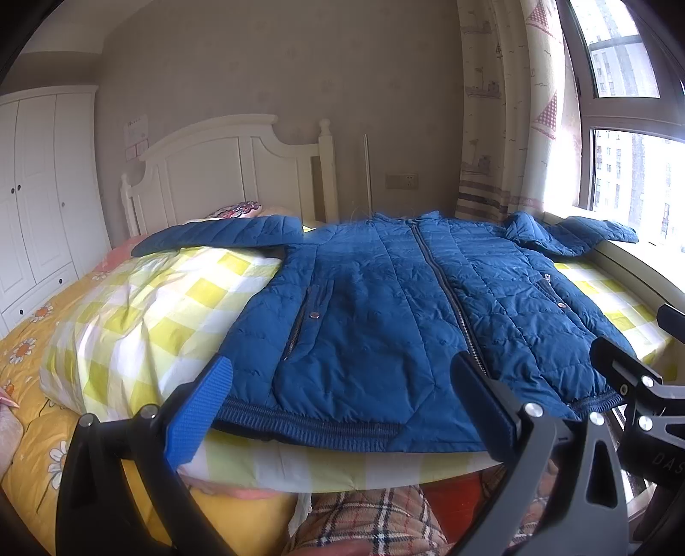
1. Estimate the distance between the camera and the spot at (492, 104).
Around 32 in
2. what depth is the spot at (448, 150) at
Around 48 in
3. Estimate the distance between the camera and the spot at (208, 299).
Around 14 in
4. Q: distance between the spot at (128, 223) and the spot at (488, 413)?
Around 86 in
